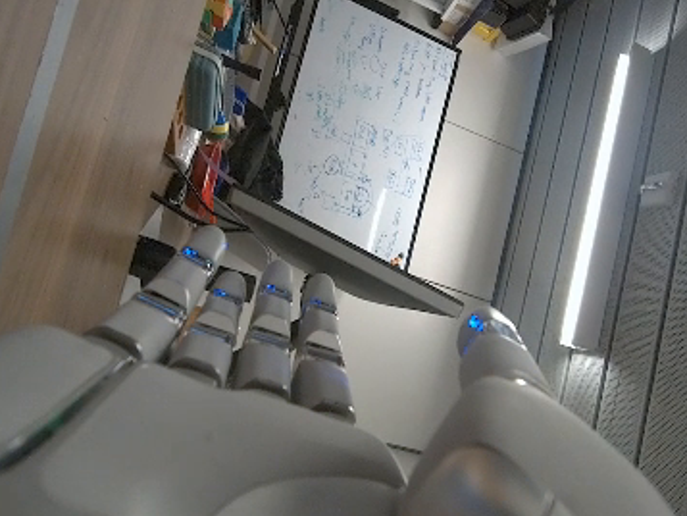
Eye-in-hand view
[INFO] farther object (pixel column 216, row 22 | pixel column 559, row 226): pixel column 559, row 226
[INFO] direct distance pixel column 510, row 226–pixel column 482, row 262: 0.28 meters
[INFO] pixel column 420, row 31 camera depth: 2.29 meters
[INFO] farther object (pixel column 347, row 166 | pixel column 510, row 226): pixel column 510, row 226
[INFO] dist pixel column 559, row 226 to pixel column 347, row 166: 1.12 meters
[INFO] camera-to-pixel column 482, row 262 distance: 2.54 meters
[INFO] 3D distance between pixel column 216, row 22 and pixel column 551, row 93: 2.48 meters
